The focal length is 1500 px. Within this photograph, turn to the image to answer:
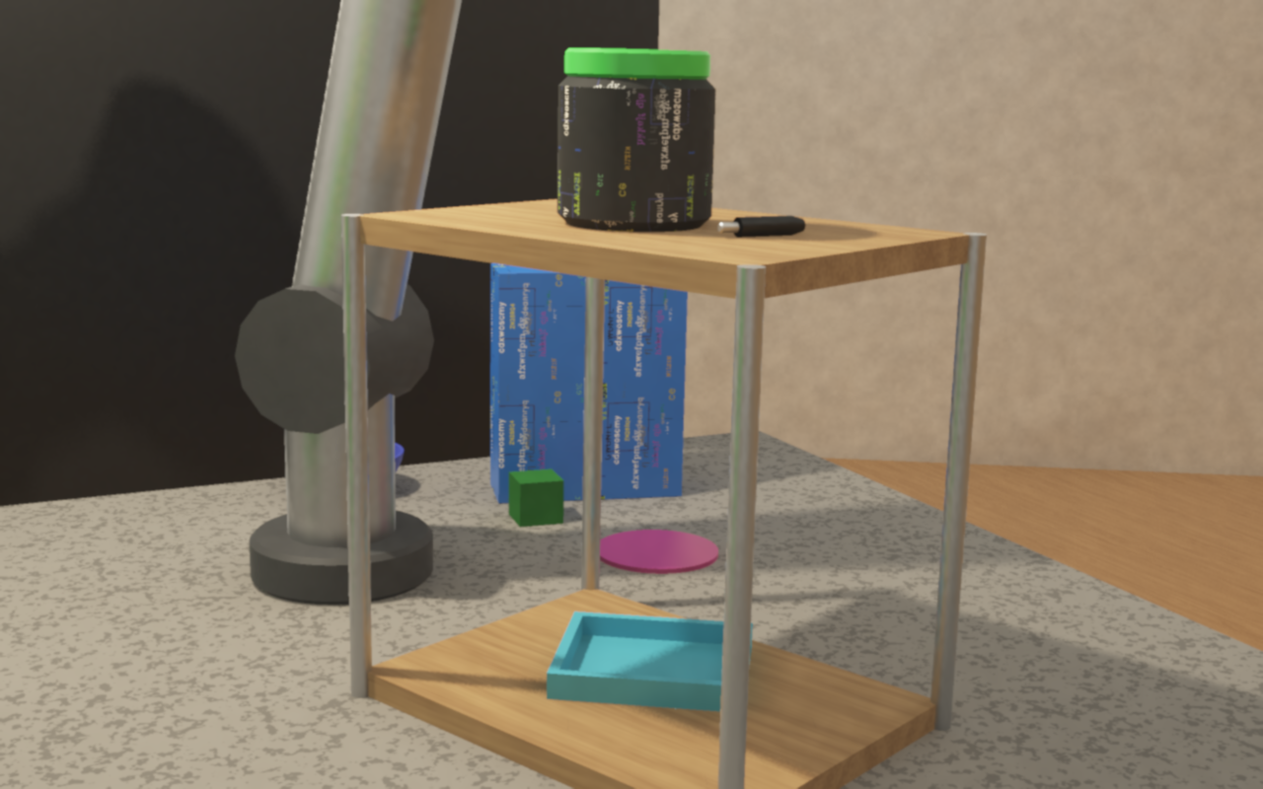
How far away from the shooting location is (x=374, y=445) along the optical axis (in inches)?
42.59

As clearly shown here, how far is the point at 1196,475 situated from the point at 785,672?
3.96 m

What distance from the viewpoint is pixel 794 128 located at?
14.605 ft

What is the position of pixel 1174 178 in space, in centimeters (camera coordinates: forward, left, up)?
(439.2, -159.4, 63.6)

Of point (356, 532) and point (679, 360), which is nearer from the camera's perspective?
point (356, 532)

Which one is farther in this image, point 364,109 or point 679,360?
point 679,360

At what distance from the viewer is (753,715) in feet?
2.84

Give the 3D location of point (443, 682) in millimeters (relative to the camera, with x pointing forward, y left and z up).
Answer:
(901, 113, -174)

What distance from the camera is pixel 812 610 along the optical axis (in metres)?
1.08

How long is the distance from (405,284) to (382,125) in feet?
0.40

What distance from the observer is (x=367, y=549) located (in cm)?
89.8

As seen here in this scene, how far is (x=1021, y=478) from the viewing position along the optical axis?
14.669 feet

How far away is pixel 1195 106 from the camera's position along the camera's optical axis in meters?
4.34

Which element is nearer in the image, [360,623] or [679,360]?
[360,623]

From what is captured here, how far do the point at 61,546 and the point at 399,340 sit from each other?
0.34 m

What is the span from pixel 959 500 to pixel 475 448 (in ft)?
3.24

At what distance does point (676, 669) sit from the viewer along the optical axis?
92.2 cm
